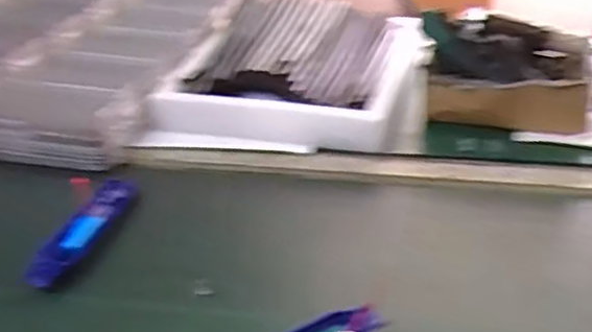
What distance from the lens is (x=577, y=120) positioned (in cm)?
79.3

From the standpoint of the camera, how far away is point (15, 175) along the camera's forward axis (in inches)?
28.86

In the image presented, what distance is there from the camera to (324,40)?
3.289 ft

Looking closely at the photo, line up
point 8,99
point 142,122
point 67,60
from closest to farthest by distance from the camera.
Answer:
point 142,122 < point 8,99 < point 67,60

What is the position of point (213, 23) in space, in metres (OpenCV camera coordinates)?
(-0.123, -0.214, 1.028)

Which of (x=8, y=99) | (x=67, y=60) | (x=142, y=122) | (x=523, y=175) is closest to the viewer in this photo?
(x=523, y=175)

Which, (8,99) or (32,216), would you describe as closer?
(32,216)

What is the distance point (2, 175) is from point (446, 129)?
50.8 cm

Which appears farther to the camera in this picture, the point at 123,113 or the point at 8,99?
the point at 8,99

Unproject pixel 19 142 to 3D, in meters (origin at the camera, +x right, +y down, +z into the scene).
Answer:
(-0.276, -0.024, 0.700)

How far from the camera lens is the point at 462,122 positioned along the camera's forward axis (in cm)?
84.4

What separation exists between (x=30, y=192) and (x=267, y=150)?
0.259 m

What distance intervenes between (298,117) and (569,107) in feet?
1.051

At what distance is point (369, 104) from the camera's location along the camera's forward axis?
80.1 cm

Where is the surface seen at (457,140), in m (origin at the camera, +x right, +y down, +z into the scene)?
(0.197, -0.031, 0.818)

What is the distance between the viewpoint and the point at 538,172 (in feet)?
2.409

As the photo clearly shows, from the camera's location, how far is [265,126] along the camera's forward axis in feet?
2.570

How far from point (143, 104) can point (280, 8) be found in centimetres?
31.3

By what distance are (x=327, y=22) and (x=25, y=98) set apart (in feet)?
1.438

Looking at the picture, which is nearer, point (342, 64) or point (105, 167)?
point (105, 167)

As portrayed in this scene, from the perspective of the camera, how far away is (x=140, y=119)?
2.649 ft

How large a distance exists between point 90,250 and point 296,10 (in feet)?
1.715

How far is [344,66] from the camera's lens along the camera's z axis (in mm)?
952
